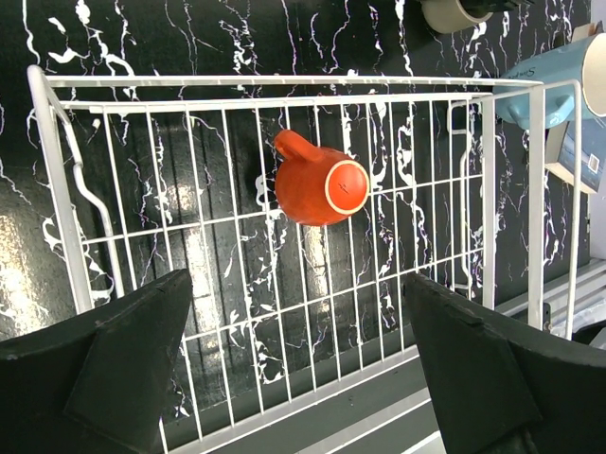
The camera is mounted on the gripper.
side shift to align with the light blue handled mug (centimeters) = 28 to the right
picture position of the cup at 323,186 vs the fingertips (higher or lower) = higher
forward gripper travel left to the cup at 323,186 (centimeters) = 10
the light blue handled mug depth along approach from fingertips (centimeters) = 29
